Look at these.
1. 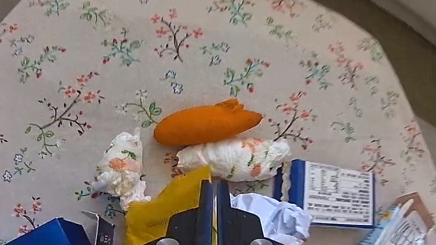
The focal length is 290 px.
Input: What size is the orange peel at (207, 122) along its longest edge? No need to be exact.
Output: About 9cm
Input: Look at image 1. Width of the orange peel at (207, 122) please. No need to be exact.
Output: About 3cm
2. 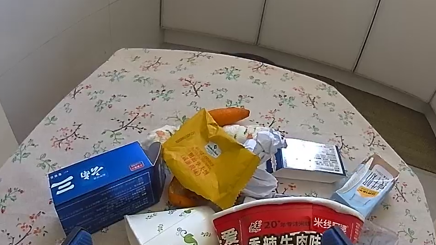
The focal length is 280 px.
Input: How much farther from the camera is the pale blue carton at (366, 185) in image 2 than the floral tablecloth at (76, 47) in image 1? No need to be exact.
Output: 7cm
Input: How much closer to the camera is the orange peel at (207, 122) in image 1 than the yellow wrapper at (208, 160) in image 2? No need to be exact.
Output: 7cm
